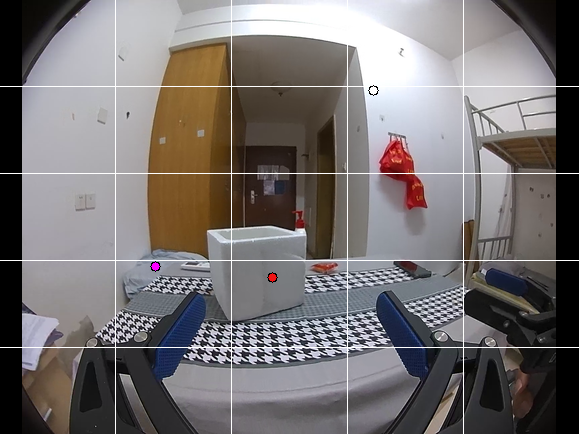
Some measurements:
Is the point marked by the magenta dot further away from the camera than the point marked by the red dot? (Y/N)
Y.

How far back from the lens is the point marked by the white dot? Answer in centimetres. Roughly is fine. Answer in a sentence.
From where the picture was taken, the point marked by the white dot is about 140 centimetres away.

